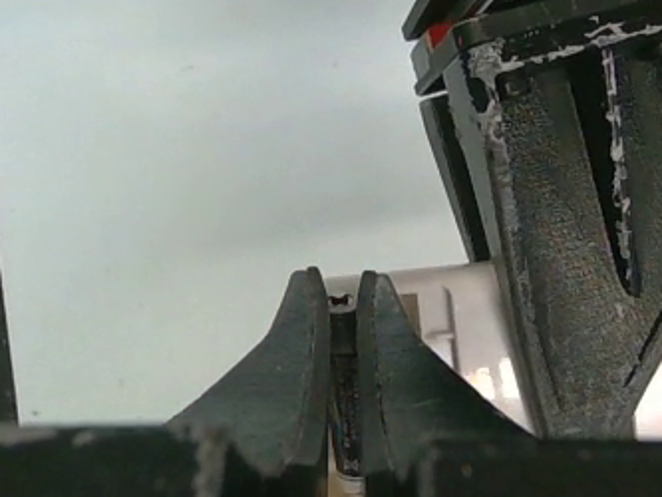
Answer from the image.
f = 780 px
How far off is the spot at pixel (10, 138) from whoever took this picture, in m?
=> The camera is 0.351 m from the spot at pixel (10, 138).
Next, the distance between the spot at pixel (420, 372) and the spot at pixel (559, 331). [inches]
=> 2.3 in
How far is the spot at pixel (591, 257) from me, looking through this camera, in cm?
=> 14.2 cm or so.
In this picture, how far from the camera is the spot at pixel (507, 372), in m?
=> The camera is 0.153 m from the spot at pixel (507, 372).
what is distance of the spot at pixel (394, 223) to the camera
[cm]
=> Close to 41.4 cm.
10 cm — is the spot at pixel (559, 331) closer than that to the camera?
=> No.
